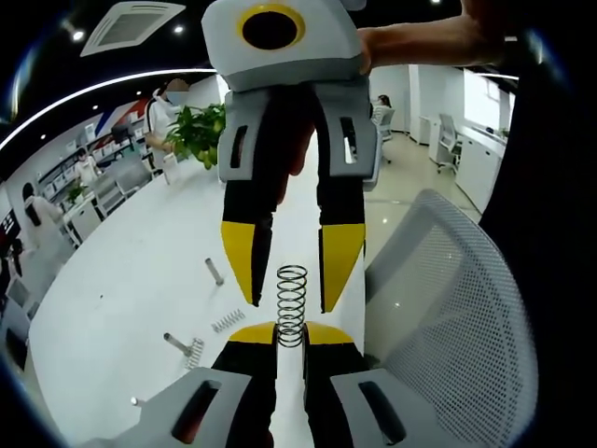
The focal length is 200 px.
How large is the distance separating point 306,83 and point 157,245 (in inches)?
20.93

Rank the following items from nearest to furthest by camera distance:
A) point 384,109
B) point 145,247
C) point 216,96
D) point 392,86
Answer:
point 145,247 → point 384,109 → point 392,86 → point 216,96

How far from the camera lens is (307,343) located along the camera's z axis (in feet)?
0.27

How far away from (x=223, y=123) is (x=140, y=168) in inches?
74.82

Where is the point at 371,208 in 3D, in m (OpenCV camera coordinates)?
(0.774, -0.239, 1.853)

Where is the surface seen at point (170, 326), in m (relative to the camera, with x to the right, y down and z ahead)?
(-0.208, 0.157, 0.257)

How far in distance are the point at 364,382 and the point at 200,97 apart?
6664mm

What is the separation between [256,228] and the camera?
9.9 centimetres

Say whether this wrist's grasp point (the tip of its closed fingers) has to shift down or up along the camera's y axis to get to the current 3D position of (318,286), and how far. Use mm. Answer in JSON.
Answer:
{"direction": "down", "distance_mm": 25}

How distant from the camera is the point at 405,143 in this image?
3716 millimetres

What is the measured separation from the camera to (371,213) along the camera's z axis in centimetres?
179.4

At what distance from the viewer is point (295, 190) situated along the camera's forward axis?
1.845 feet

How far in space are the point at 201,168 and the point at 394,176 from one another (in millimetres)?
2383

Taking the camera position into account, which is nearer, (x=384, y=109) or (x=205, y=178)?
(x=205, y=178)

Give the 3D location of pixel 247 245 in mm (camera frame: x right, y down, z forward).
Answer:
(-23, 6, 98)

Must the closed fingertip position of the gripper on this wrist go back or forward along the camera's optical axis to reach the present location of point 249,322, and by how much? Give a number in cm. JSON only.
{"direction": "forward", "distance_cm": 14.6}

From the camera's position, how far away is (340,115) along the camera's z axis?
0.09m

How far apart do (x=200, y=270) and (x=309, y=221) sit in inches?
9.97

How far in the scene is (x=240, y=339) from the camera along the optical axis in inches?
3.16

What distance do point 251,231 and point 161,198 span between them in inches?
33.00

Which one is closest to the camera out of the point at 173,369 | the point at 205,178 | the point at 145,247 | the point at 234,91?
the point at 234,91

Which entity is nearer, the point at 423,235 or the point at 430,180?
the point at 423,235

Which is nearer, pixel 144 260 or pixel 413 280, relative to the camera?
pixel 413 280

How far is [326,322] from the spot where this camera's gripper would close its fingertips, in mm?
154

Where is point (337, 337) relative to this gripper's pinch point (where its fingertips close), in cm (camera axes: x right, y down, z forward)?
(1.8, -0.7, -3.0)

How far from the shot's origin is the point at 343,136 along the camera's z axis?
3.47 inches

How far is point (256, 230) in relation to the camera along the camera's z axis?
0.10m
